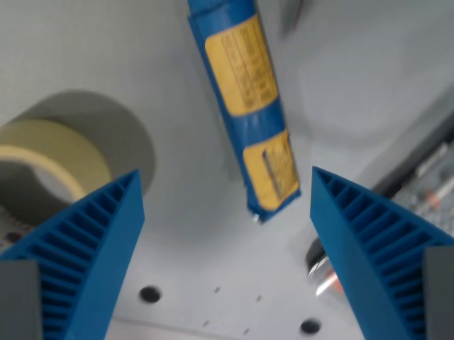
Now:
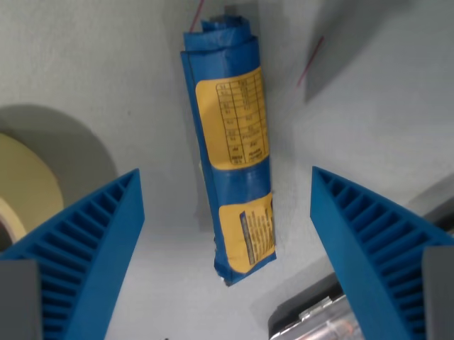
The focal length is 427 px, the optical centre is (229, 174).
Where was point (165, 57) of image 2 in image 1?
[174, 26]
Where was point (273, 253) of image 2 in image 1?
[298, 188]
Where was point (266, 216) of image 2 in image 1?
[285, 152]
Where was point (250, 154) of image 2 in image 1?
[261, 95]
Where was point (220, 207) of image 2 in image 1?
[244, 151]
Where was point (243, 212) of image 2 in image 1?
[265, 151]
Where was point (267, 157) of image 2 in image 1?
[277, 96]
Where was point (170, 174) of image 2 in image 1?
[195, 132]
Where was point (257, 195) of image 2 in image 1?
[273, 132]
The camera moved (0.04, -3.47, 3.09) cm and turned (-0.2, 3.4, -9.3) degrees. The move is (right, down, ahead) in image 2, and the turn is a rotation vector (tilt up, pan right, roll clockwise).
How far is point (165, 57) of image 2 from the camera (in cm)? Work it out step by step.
Match in image 1: (174, 26)
Lens distortion: small
With the camera's turn undone = (174, 26) rotated by (0.2, -3.4, 9.3) degrees = (173, 14)
Shift in y = 14 - 57 = -43 px
Pixels from centre = 14 - 174 = -160 px
Depth = (focal length · move down - pixels from centre · move ahead) / shift = (427 · (-3.47) - (-160) · 3.09) / (-43) = (-1481.69 - (-494.4)) / (-43) = -987.29 / (-43) = 23.0 cm
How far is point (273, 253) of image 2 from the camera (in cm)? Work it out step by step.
Match in image 1: (298, 188)
Lens distortion: small
With the camera's turn undone = (298, 188) rotated by (0.2, -3.4, 9.3) degrees = (269, 195)
Shift in y = 195 - 253 = -58 px
Pixels from centre = 195 - 174 = 21 px
Depth = (focal length · move down - pixels from centre · move ahead) / shift = (427 · (-3.47) - 21 · 3.09) / (-58) = (-1481.69 - 64.89) / (-58) = -1546.58 / (-58) = 26.7 cm
